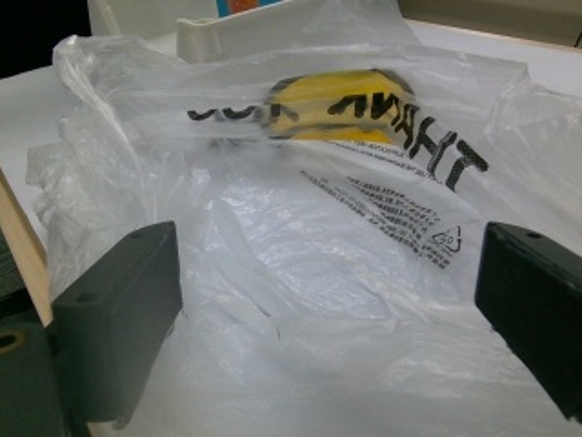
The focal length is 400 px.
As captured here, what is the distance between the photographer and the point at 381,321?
180mm

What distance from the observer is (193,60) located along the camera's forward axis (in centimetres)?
32.5

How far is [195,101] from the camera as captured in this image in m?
0.262

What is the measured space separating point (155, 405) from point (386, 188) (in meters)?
0.156

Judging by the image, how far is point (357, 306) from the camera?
0.186m

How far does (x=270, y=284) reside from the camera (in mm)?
200

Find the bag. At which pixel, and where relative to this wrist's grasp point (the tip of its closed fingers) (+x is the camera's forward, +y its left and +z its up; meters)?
[344,264], offset (0.089, -0.018, -0.015)

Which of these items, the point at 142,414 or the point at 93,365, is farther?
the point at 142,414

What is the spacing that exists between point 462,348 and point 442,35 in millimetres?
433

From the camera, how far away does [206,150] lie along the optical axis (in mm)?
267

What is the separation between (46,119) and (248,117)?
25.3cm

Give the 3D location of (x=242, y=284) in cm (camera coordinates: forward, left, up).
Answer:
(20.2, 2.5, -3.4)

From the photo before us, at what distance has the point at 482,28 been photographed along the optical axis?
1.429 meters

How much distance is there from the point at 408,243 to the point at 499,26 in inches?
60.11

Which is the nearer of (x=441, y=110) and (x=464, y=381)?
(x=464, y=381)

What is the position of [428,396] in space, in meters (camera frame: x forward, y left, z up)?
(0.156, -0.055, -0.071)

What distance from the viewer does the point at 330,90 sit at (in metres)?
0.236

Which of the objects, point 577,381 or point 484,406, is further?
point 484,406
